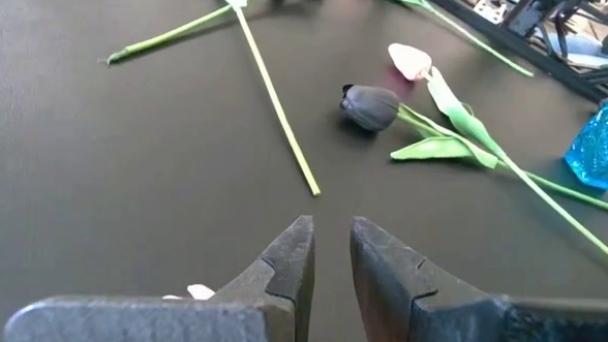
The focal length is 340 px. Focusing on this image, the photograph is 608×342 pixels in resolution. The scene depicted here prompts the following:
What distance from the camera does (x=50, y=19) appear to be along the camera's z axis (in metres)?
0.23

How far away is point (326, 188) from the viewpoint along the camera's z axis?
0.22 meters

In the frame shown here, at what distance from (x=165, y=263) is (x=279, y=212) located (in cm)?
6.7

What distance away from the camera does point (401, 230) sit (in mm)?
216

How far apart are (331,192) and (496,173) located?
17.9 centimetres

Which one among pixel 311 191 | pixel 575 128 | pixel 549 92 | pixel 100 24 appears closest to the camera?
pixel 311 191

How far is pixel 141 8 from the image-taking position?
0.28m

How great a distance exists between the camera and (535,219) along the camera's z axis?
275mm

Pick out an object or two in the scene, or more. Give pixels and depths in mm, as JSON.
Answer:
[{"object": "dark-headed tulip", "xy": [370, 109], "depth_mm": 252}]

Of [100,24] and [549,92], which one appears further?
[549,92]

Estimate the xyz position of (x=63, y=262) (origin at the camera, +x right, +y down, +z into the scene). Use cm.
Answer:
(-10.2, 3.9, 14.0)

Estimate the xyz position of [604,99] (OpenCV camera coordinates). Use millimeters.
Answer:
(488, -116, 538)

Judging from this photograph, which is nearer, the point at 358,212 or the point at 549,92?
the point at 358,212

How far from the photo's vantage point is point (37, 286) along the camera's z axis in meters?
0.13

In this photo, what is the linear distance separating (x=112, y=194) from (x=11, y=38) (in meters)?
0.14

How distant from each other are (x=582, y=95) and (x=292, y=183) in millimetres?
595

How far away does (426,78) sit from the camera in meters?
0.35

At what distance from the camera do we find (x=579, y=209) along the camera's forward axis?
31.1 cm
